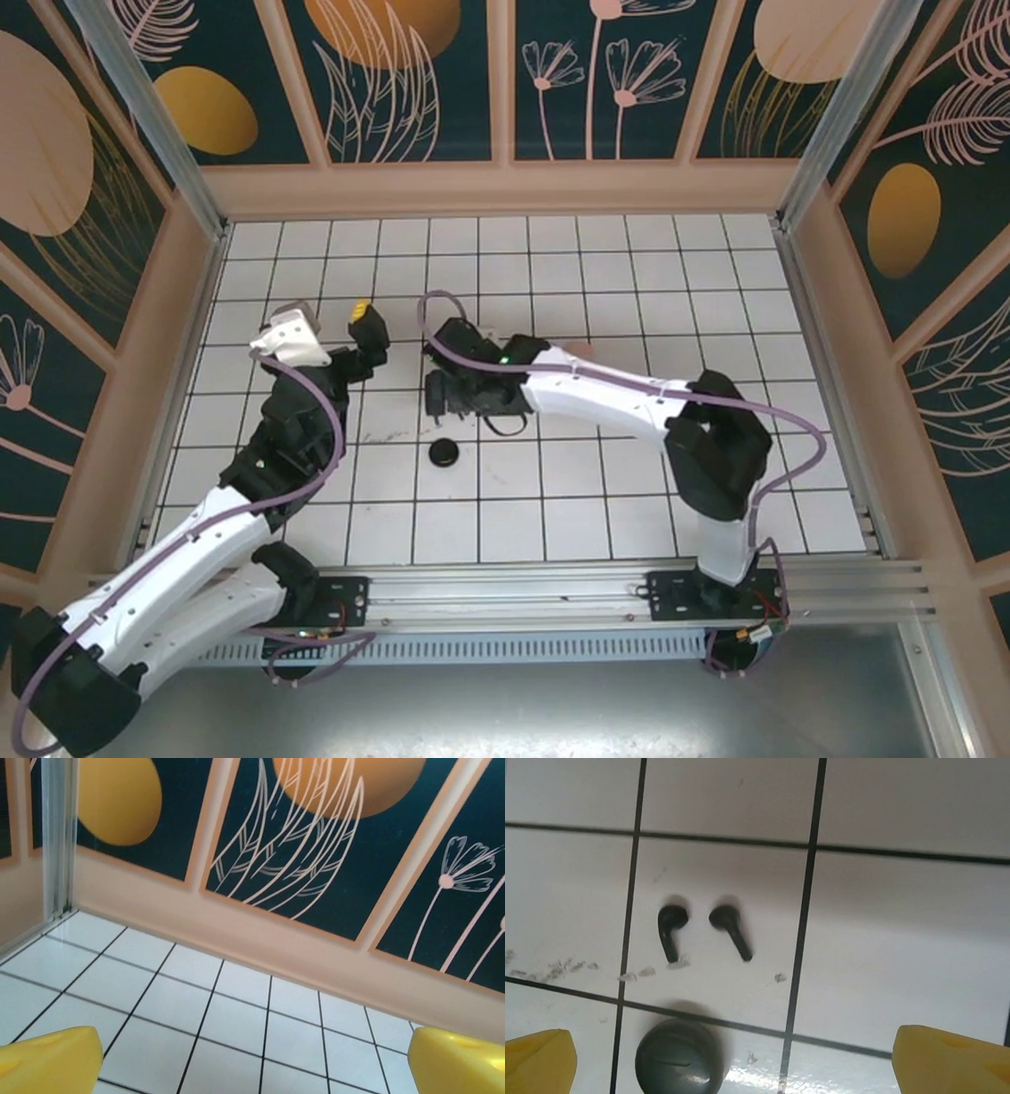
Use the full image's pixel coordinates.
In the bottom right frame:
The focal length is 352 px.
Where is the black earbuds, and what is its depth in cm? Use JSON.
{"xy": [672, 917], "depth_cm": 19.1}
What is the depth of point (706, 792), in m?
0.193
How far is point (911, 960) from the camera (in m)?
0.171
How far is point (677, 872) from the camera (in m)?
0.198
